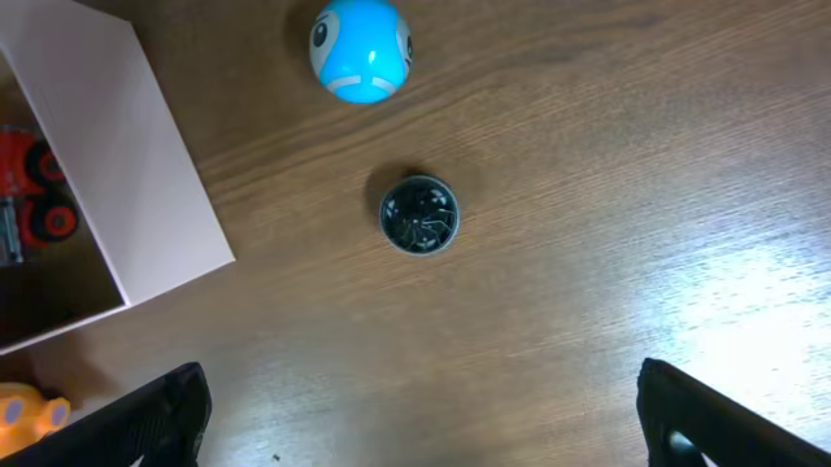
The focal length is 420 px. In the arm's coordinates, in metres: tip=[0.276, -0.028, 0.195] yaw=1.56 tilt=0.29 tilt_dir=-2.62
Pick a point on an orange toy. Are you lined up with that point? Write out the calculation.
Orange toy: at (33, 415)
Going straight down, the gripper lands at: (455, 235)
Gap right in the picture ≈ -0.359 m
Gap up in the picture ≈ -0.173 m
Picture right, in the arm's axes = (cos(yaw), sin(yaw)) = (cos(1.56), sin(1.56)) = (0.011, 1.000)
Picture up, in the arm's axes = (-sin(yaw), cos(yaw)) = (-1.000, 0.011)
Move = gap right × picture right + gap up × picture up = -0.359 × (0.011, 1.000) + (-0.173) × (-1.000, 0.011) = (0.169, -0.361) m
New position = tip + move = (0.276, -0.028) + (0.169, -0.361) = (0.445, -0.389) m
Distance to move = √(0.169² + (-0.361)²) = 0.399 m
Lined up (within 0.02 m)? 0.399 ≥ 0.02, so no
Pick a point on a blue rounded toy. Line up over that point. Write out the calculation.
Blue rounded toy: at (359, 40)
Going straight down, the gripper lands at: (455, 235)
Gap right in the picture ≈ -0.051 m
Gap up in the picture ≈ 0.111 m
Picture right, in the arm's axes = (cos(yaw), sin(yaw)) = (cos(1.56), sin(1.56)) = (0.011, 1.000)
Picture up, in the arm's axes = (-sin(yaw), cos(yaw)) = (-1.000, 0.011)
Move = gap right × picture right + gap up × picture up = -0.051 × (0.011, 1.000) + 0.111 × (-1.000, 0.011) = (-0.112, -0.050) m
New position = tip + move = (0.276, -0.028) + (-0.112, -0.050) = (0.164, -0.078) m
Distance to move = √((-0.112)² + (-0.050)²) = 0.123 m
Lined up before moving (within 0.02 m)? 0.123 ≥ 0.02, so no
